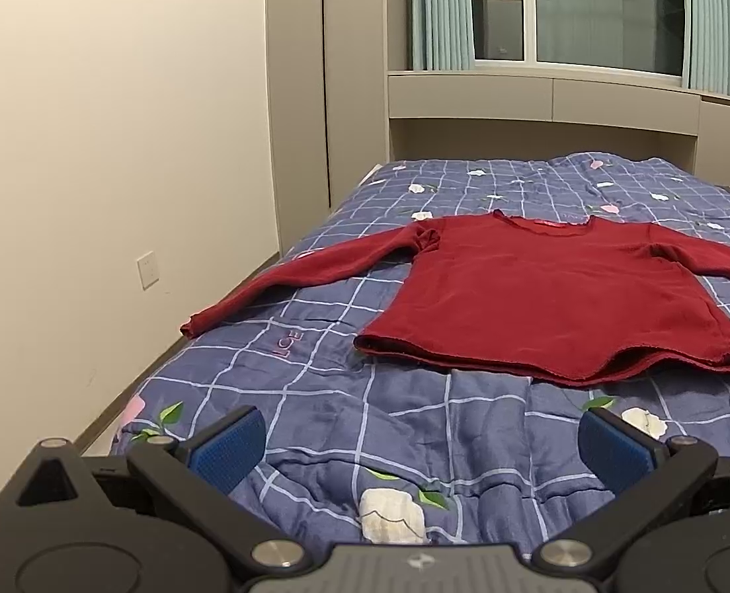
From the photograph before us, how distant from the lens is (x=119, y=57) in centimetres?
113.4

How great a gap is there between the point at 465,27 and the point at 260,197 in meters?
1.281

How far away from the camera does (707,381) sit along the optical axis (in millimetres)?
340

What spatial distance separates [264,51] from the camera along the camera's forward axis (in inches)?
76.39

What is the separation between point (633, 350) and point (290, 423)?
281mm

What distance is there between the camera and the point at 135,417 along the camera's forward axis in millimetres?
337

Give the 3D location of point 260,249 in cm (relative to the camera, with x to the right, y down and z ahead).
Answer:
(-46.2, -20.5, 213.0)

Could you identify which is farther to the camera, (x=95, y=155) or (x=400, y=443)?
(x=95, y=155)

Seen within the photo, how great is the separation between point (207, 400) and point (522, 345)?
271 millimetres

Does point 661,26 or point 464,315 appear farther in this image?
point 661,26

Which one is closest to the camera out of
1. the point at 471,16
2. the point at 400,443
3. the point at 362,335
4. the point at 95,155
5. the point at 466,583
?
the point at 466,583

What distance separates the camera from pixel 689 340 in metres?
0.390

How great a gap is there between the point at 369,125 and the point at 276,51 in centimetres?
55.1

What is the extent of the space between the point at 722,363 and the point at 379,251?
0.428 m

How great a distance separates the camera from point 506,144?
2.059 m

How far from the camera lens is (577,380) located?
0.364 m

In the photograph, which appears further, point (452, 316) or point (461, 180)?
point (461, 180)

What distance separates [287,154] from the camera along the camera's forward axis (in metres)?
2.133

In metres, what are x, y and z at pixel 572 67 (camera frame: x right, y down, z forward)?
(1.080, -1.234, 2.240)

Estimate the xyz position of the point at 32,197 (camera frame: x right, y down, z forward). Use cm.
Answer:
(-78.4, -22.2, 93.4)

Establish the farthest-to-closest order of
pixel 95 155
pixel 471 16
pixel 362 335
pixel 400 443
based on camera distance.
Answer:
1. pixel 471 16
2. pixel 95 155
3. pixel 362 335
4. pixel 400 443

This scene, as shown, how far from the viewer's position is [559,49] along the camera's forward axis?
2.294m

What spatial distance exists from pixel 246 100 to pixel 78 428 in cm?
140.1
